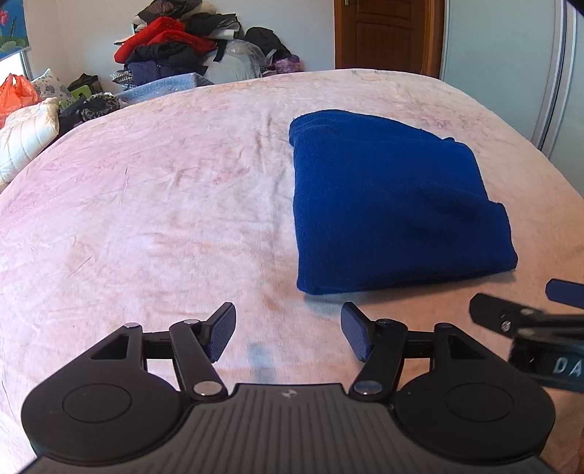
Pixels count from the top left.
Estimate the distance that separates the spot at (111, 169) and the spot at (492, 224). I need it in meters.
0.531 m
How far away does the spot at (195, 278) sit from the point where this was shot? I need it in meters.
0.228 m
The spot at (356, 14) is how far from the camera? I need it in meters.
1.670 m
